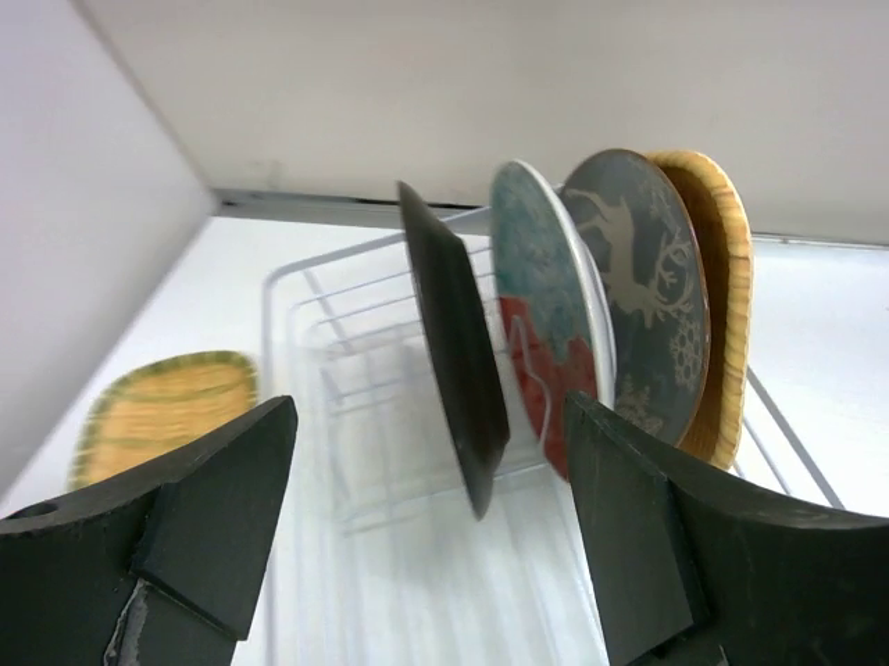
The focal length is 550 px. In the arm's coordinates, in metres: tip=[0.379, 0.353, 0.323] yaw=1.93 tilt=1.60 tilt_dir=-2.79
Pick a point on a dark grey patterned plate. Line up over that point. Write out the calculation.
Dark grey patterned plate: pixel (628, 211)
Going straight down, the gripper lands at: (538, 649)
Error right in the picture ~ 0.098 m
Error up in the picture ~ 0.195 m
Picture right, in the arm's axes = (cos(yaw), sin(yaw)) = (cos(1.93), sin(1.93)) = (-0.352, 0.936)
Picture up, in the arm's axes = (-sin(yaw), cos(yaw)) = (-0.936, -0.352)
Move = error right * picture right + error up * picture up = 0.098 * (-0.352, 0.936) + 0.195 * (-0.936, -0.352) = (-0.217, 0.023) m
New position = tip + move = (0.379, 0.353) + (-0.217, 0.023) = (0.162, 0.376) m
Distance to move = sqrt((-0.217)**2 + 0.023**2) = 0.218 m
Lined up already (within 0.02 m)? 0.218 >= 0.02, so no
